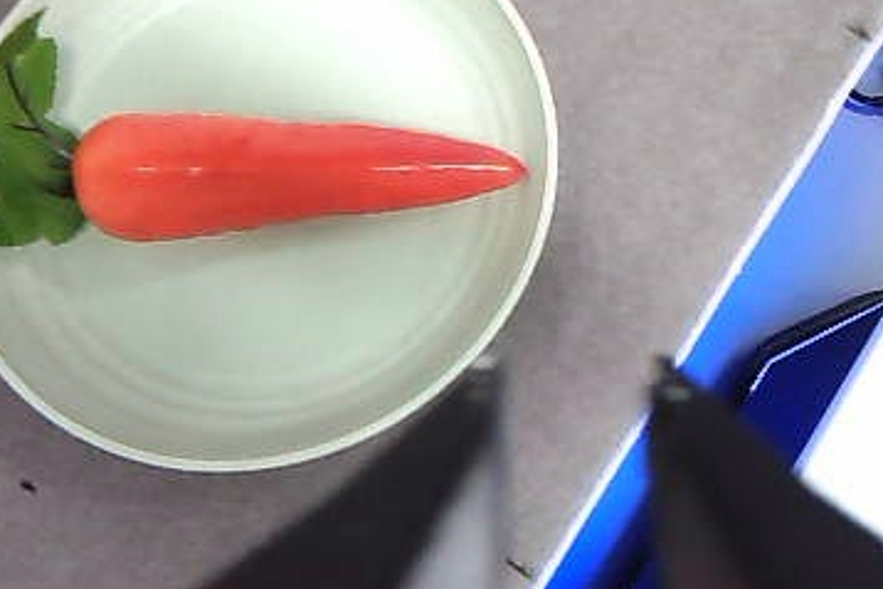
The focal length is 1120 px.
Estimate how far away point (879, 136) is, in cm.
115.9
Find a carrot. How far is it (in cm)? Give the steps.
Location: (159, 178)
Edge pixels: (75, 177), (521, 177)
Size in the image = 521 - 75 = 446 px
True size: about 13.7 cm
Distance = focal length * true size / size in the image = 1120 * 13.7 / 446 = 34.4 cm
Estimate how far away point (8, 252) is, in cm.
37.4
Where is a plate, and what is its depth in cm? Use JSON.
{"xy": [275, 346], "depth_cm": 36.6}
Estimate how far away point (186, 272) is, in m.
0.38
